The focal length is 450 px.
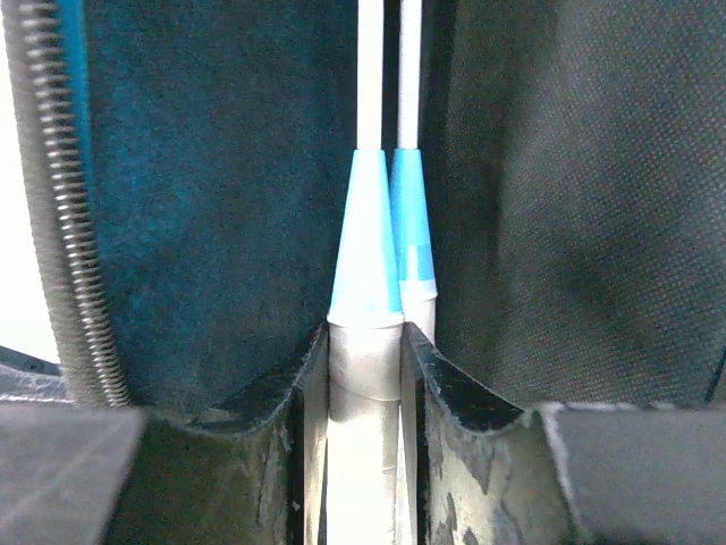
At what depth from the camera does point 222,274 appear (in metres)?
0.128

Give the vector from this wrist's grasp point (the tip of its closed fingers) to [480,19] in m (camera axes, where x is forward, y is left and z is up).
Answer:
(0.017, -0.045, 0.117)

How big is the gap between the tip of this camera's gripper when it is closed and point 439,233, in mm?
68

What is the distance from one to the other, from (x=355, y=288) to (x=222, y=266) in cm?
3.9

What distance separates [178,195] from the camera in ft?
0.359

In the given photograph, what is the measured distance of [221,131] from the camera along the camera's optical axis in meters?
0.119

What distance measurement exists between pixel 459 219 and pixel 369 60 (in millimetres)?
83

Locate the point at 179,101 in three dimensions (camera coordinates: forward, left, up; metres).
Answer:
(0.104, 0.044, 0.041)

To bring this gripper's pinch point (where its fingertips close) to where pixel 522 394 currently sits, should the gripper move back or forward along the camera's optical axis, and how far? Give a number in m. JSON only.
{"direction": "forward", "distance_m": 0.028}

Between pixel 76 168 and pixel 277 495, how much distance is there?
0.066 metres

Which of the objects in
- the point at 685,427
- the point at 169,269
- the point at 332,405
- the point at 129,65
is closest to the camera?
the point at 685,427

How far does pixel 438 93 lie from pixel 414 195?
71 mm

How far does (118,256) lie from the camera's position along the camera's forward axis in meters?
0.097

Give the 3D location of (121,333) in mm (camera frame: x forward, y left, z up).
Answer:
(102, 57, -13)

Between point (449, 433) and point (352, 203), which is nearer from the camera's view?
point (449, 433)

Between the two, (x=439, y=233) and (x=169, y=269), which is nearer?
(x=169, y=269)

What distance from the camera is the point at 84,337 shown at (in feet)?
0.303

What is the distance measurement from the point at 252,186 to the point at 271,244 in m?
0.021

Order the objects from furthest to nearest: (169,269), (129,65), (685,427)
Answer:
(169,269)
(129,65)
(685,427)

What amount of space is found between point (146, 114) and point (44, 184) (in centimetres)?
2.9

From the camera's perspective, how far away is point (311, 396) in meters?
0.101

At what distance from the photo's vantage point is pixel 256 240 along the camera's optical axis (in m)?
0.140

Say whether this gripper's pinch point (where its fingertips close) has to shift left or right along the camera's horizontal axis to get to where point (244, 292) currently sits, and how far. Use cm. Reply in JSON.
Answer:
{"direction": "left", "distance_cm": 3.6}

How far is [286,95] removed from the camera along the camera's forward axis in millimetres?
139

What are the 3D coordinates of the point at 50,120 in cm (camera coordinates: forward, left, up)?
(7.3, 5.3, 2.6)

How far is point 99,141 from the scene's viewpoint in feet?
0.289

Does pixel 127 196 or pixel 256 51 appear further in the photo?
pixel 256 51
